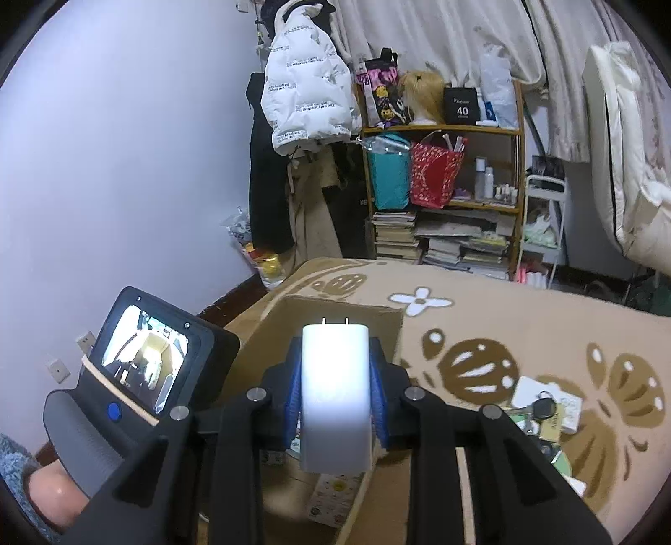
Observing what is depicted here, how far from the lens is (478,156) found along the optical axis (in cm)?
97.4

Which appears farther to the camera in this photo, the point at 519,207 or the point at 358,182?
the point at 358,182

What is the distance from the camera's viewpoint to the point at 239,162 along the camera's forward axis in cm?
112.9

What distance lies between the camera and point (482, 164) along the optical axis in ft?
2.889

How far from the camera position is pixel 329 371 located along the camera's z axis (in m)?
0.101

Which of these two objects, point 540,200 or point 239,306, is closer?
point 540,200

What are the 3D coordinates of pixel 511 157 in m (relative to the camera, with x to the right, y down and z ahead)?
(0.834, -0.575, 0.914)

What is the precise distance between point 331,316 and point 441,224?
970mm

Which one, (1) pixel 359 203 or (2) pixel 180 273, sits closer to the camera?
(2) pixel 180 273

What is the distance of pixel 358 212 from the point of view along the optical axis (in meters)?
1.260

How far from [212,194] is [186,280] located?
0.414m

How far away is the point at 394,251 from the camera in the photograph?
1.179 m

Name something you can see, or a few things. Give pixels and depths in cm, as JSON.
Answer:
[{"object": "box", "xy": [377, 314], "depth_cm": 26.5}, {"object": "rug", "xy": [503, 318], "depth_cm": 35.9}, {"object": "white charger plug", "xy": [335, 389], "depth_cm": 9.8}, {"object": "remote", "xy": [335, 498], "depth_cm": 17.2}]

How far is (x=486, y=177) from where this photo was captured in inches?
36.03

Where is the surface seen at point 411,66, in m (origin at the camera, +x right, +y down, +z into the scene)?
(0.351, -0.975, 0.849)

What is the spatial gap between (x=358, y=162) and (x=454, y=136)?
0.514 m

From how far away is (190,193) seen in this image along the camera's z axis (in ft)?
3.196

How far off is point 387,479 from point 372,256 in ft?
3.634
